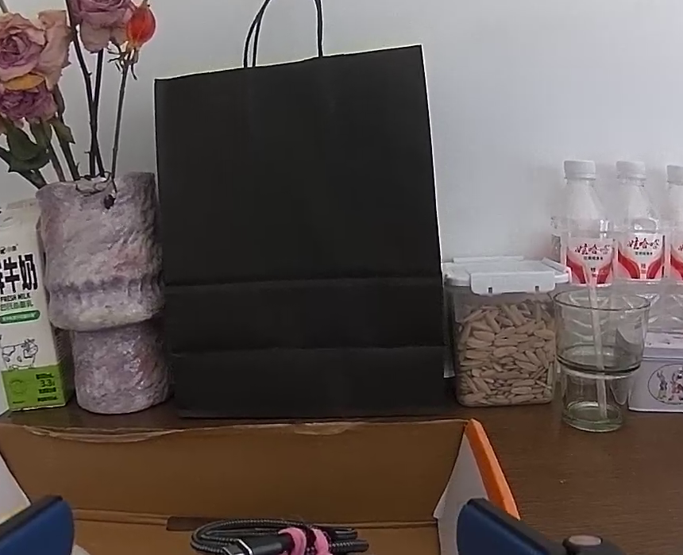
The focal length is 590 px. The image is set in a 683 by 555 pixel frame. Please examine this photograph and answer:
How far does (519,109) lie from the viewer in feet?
1.95

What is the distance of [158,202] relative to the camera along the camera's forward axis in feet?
1.75

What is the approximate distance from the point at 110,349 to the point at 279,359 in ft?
0.58

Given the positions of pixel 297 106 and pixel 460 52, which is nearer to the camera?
pixel 297 106

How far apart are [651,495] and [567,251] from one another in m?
0.27

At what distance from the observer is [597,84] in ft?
1.91

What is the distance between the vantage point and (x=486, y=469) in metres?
0.27

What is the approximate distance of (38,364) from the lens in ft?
1.92

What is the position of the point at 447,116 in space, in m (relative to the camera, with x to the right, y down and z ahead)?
(0.114, -0.171, 0.604)

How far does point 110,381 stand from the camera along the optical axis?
1.854ft

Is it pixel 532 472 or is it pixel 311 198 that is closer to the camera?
pixel 532 472

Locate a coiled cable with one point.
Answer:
(283, 548)

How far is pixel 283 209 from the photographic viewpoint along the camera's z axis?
52.6cm

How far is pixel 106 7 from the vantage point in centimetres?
43.3

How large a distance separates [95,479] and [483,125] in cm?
49.8

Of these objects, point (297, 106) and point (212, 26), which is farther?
point (212, 26)

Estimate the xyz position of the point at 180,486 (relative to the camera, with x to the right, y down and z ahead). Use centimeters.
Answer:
(-10.2, 13.2, 35.0)

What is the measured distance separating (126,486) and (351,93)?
1.207 feet
